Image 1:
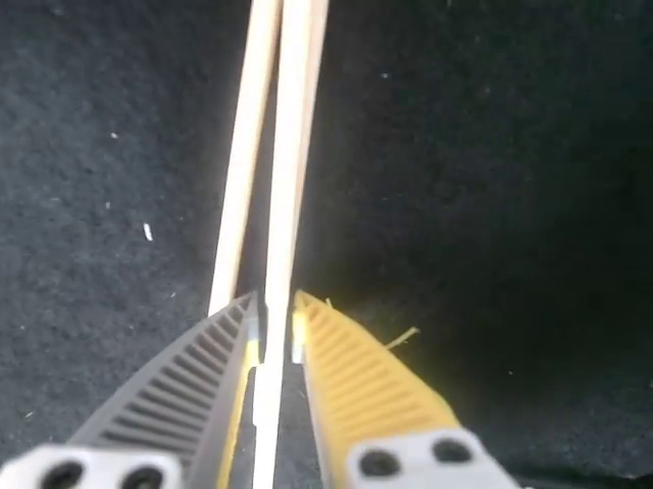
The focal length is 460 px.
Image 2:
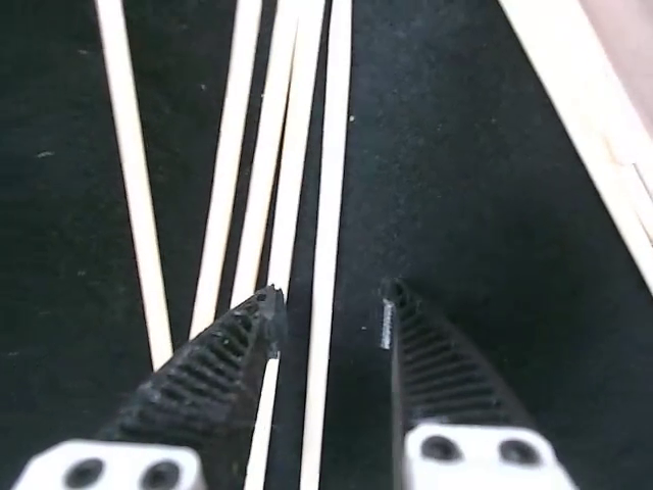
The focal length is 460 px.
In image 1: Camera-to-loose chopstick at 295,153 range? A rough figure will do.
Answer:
Looking through the camera, the loose chopstick at 295,153 is about 11 cm away.
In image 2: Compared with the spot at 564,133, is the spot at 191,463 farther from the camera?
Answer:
No.
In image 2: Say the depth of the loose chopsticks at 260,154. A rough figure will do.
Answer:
The image puts the loose chopsticks at 260,154 at a depth of 13 cm.
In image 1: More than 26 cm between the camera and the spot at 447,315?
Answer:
No.
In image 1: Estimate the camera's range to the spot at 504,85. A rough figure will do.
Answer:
From the lens, the spot at 504,85 is about 10 cm away.
